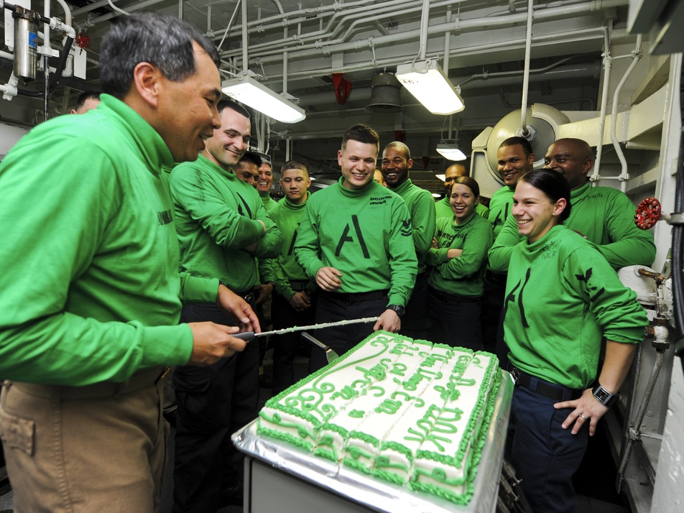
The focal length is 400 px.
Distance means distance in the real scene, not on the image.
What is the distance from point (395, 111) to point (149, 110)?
15.8 feet

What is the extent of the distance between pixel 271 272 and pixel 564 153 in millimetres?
2605

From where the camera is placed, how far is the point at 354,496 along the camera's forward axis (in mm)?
1125

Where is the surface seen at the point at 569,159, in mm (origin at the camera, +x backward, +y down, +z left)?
(-3020, -729, -1702)

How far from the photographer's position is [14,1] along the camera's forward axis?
2.77m

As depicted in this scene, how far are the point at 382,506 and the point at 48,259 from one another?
40.6 inches

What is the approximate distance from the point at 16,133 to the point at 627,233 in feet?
19.8

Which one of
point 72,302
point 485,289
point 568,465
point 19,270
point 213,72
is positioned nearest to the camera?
point 19,270

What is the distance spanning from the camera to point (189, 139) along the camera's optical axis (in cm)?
128

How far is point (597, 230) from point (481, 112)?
5339 mm

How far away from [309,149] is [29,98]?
284 inches

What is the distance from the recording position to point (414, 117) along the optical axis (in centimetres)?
810

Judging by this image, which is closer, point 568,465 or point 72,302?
point 72,302

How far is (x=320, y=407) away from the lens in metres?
1.42

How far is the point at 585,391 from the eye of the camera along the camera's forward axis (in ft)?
6.13

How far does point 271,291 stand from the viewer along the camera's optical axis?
395 centimetres

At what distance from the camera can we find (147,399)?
1299 millimetres

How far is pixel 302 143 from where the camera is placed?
493 inches

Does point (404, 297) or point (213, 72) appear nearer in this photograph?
point (213, 72)

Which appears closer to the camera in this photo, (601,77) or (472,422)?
(472,422)

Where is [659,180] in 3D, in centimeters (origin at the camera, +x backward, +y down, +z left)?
(-273, -51, -215)

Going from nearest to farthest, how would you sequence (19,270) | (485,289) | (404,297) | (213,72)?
(19,270) → (213,72) → (404,297) → (485,289)

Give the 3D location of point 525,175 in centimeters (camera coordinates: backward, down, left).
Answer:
(-227, -45, -103)
